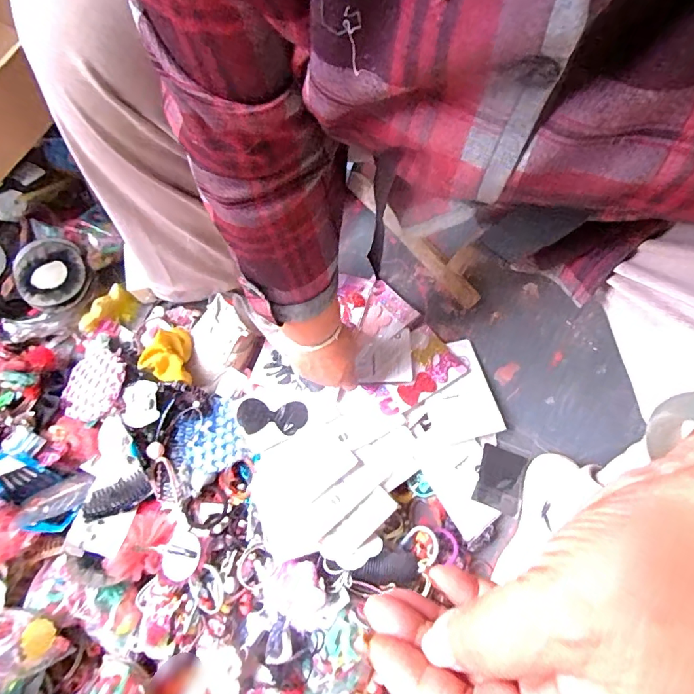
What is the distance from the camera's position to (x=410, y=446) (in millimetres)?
613

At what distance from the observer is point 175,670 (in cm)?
54.3

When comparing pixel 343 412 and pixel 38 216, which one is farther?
pixel 38 216

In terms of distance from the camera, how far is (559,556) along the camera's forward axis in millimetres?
132

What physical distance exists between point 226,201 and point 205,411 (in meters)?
0.369

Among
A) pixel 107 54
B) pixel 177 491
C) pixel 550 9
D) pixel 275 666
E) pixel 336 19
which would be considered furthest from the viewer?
pixel 177 491

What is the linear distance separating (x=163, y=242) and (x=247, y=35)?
0.972 ft

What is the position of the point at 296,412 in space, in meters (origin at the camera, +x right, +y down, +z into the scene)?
(-0.068, 0.088, 0.614)

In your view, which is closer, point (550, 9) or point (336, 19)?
point (550, 9)

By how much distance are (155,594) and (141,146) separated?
0.502m

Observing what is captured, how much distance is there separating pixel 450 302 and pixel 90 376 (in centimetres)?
53.1

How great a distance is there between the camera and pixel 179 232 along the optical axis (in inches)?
17.85

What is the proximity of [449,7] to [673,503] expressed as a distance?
6.44 inches

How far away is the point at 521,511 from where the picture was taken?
0.616m

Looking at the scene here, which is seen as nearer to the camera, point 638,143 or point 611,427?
point 638,143

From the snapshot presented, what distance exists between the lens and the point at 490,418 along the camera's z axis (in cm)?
63.4

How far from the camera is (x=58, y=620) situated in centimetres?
53.0

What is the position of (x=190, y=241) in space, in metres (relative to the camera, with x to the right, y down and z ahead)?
(-0.161, -0.108, 0.471)

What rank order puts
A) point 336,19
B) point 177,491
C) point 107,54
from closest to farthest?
point 336,19 → point 107,54 → point 177,491

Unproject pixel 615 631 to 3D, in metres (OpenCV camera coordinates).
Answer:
(0.068, 0.072, 0.116)

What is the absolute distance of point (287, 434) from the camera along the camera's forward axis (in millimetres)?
600

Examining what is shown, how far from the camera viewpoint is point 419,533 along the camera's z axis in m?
0.598

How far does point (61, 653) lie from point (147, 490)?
19.2cm
